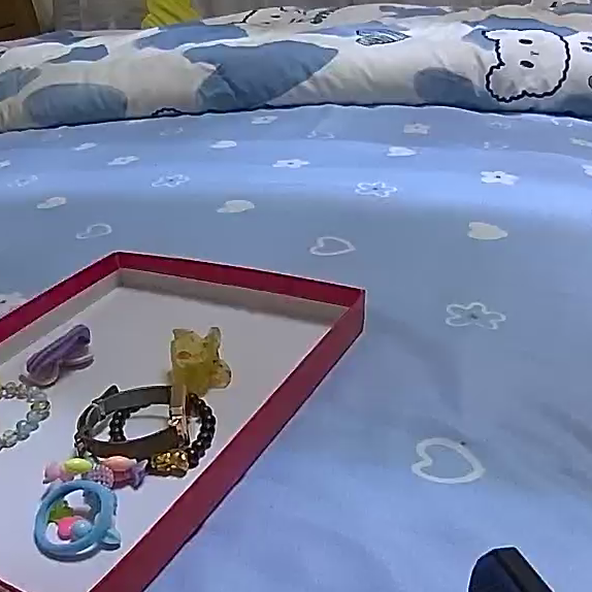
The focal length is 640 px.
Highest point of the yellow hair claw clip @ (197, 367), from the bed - 0.8 inches
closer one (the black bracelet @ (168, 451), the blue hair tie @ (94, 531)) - The blue hair tie
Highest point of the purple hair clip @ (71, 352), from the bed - 0.7 inches
